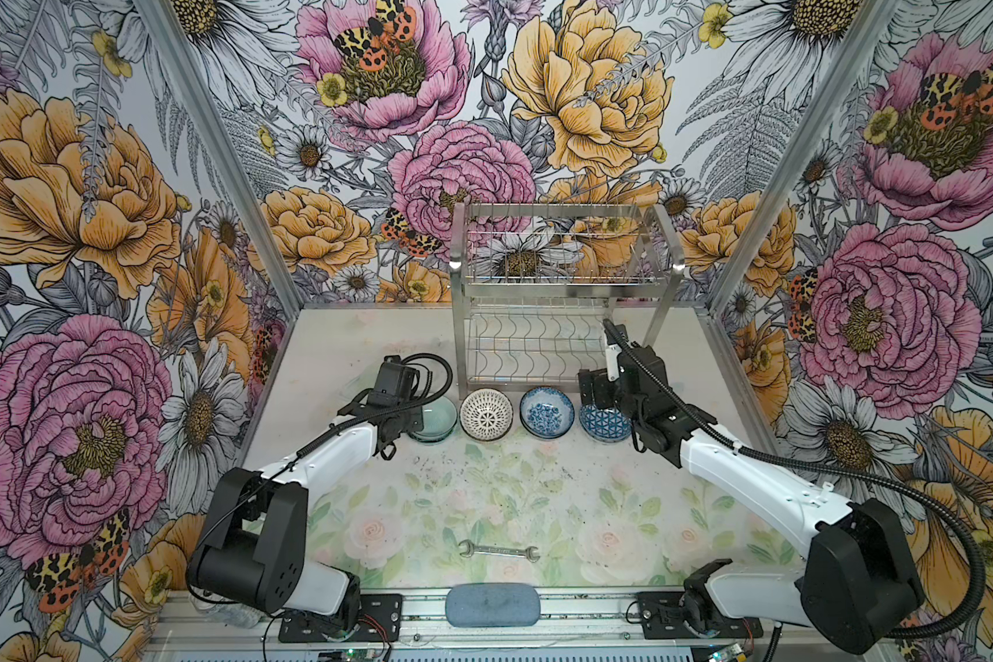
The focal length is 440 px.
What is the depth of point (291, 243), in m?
1.101
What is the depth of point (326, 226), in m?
1.064
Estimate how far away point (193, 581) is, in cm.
44.4
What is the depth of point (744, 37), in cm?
79.0
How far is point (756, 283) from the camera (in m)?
1.108
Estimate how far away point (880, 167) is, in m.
0.760
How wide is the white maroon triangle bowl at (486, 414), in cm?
11.8
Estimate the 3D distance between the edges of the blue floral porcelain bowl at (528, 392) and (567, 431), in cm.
11.7
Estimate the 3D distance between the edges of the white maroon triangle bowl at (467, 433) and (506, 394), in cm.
11.9
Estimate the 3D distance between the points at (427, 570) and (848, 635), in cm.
60.9
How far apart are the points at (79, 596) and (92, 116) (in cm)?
66.5
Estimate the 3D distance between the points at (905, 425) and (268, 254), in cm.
132.3
